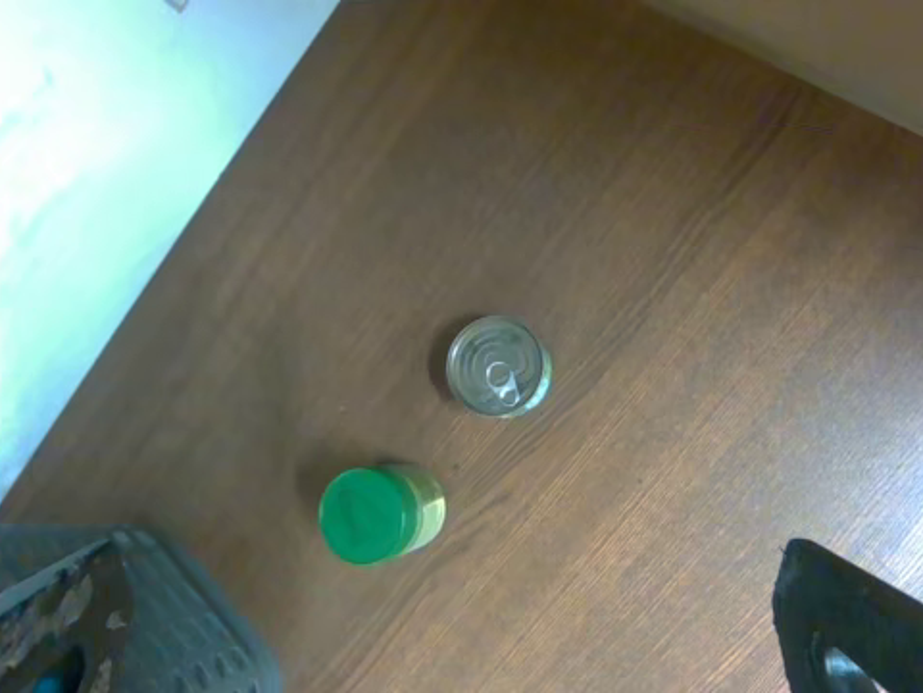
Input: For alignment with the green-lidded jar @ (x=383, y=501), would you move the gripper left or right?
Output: left
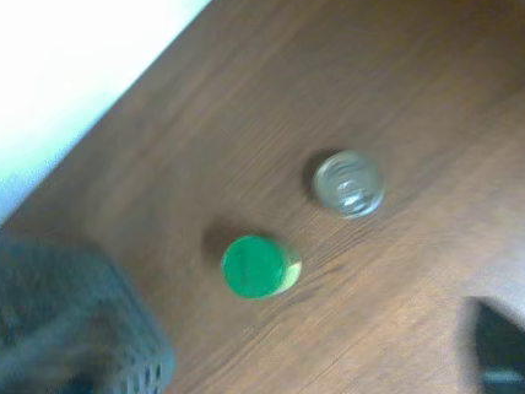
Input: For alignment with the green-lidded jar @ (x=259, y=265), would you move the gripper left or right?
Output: left
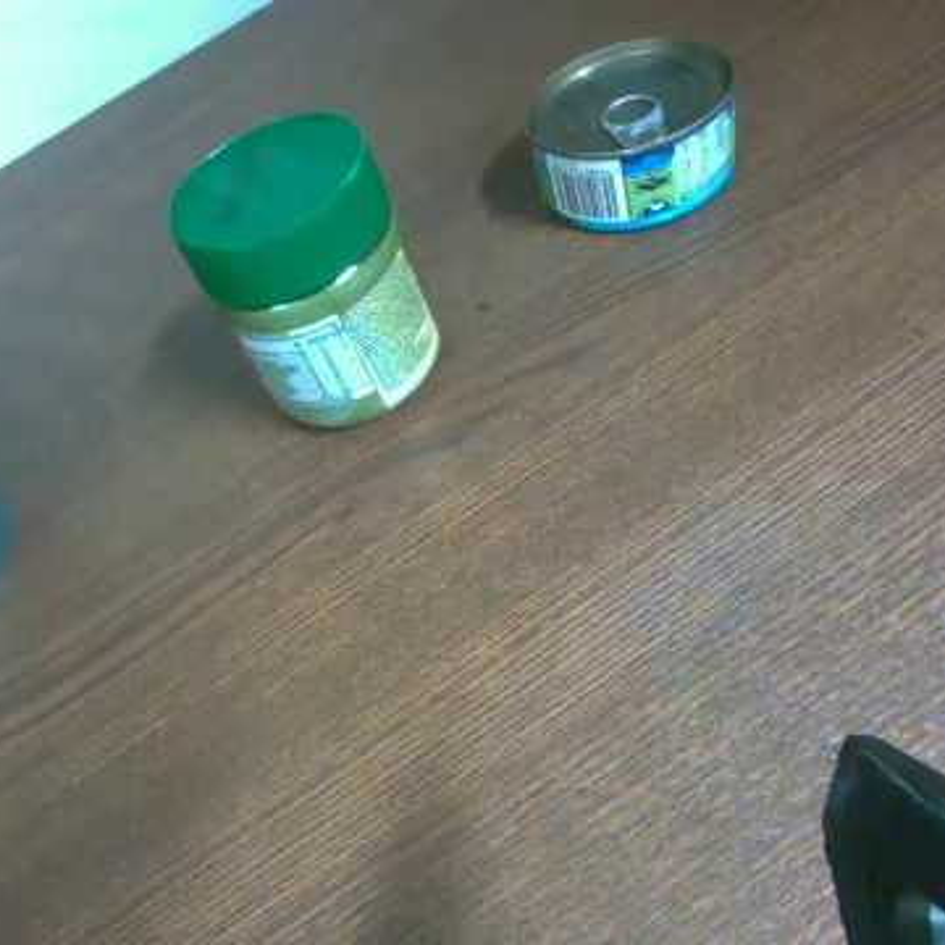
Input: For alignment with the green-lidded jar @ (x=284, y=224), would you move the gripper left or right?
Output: left
